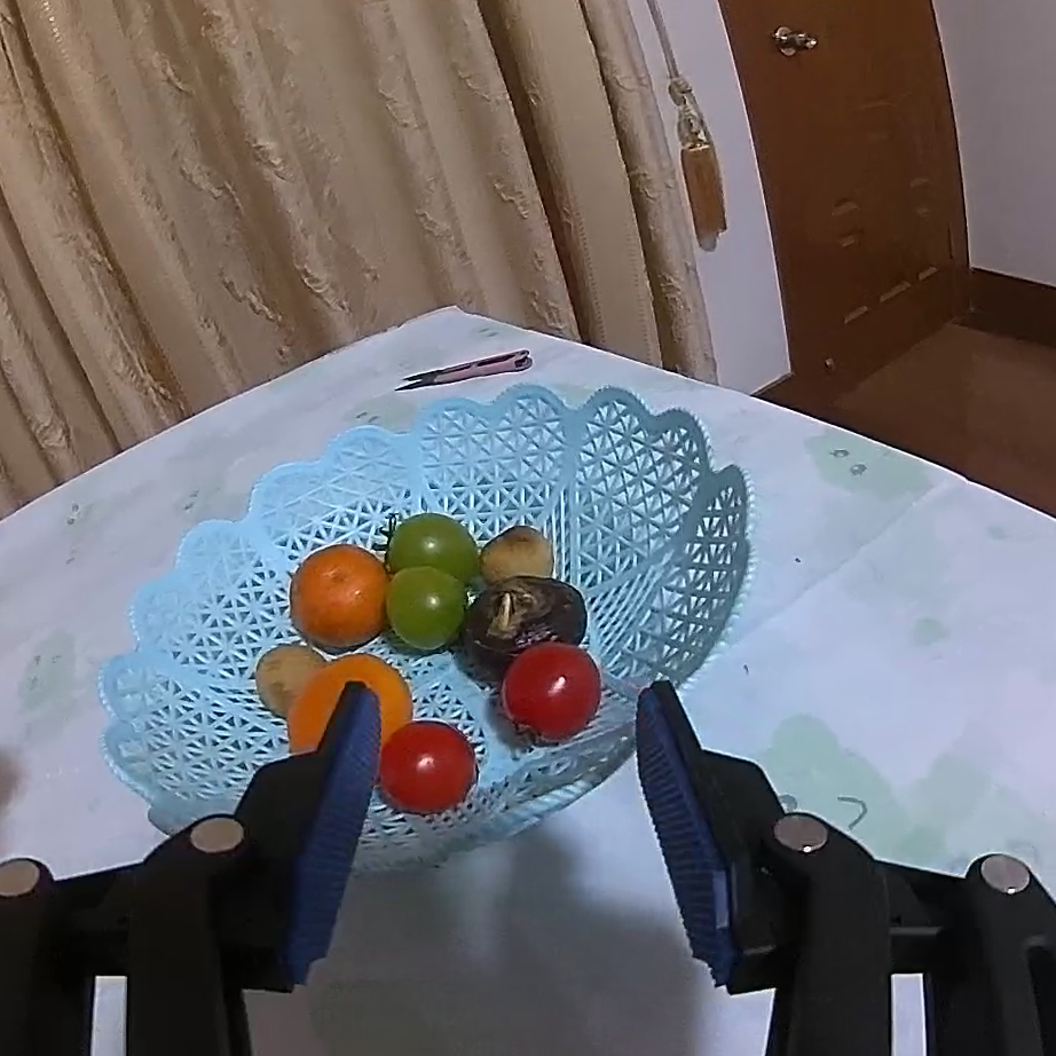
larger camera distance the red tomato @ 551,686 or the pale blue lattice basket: the pale blue lattice basket
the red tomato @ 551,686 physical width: 2.7 cm
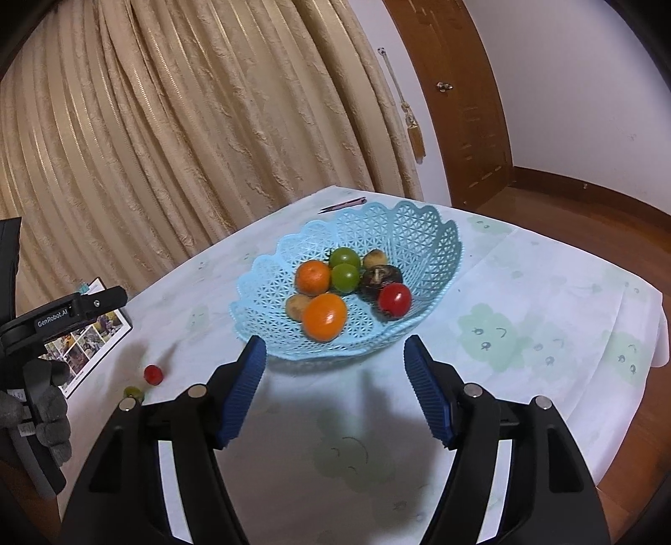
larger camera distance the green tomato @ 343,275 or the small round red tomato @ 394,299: the green tomato
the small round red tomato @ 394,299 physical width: 2.7 cm
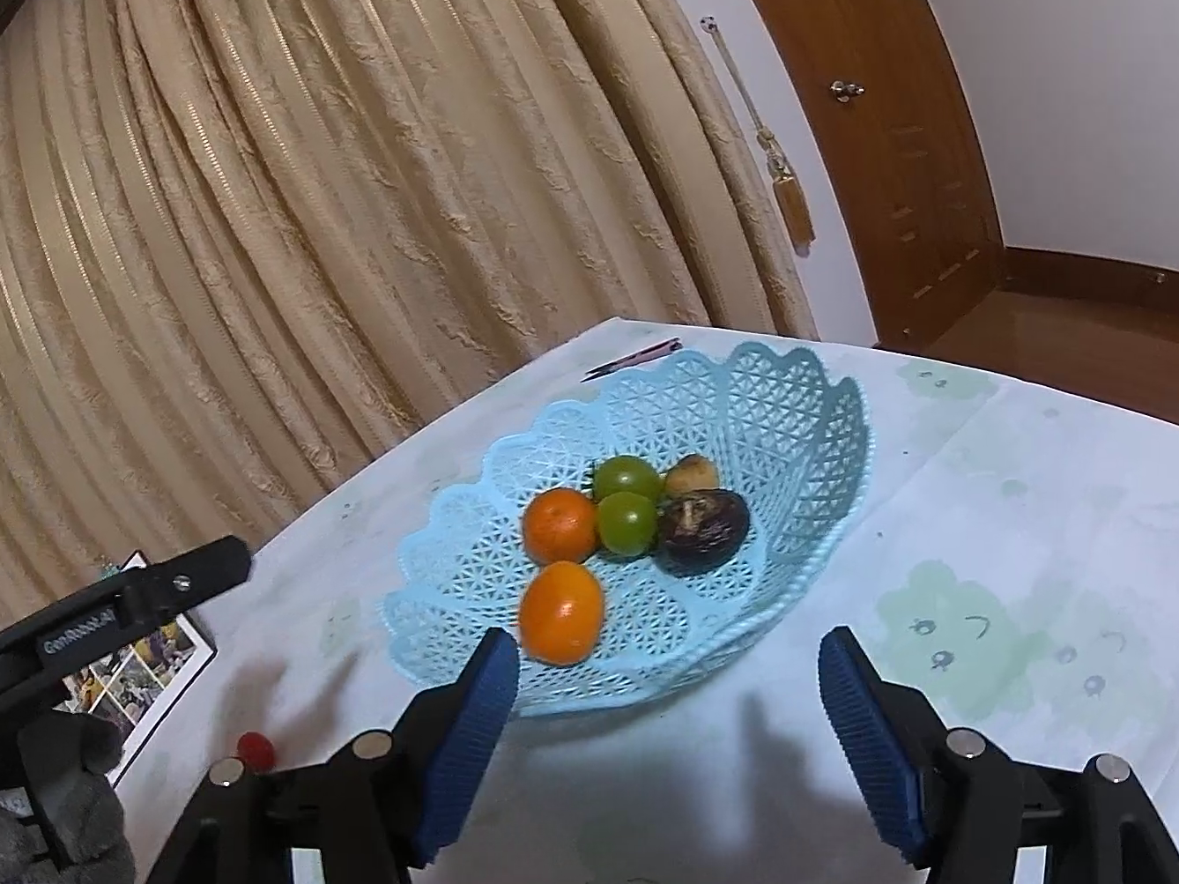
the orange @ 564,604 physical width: 3.2 cm
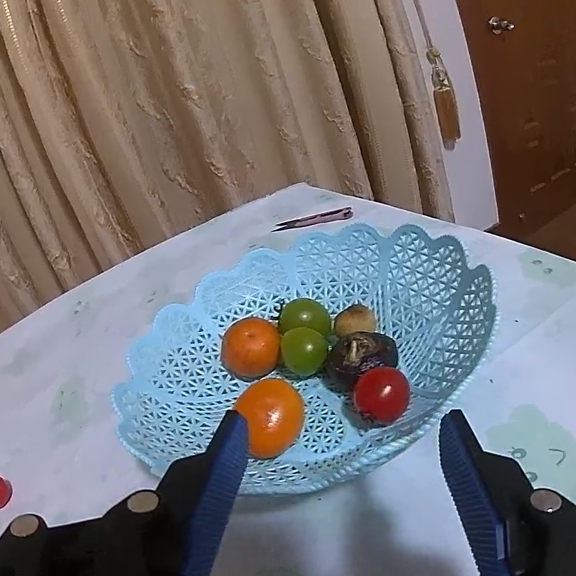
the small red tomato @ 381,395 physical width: 2.7 cm
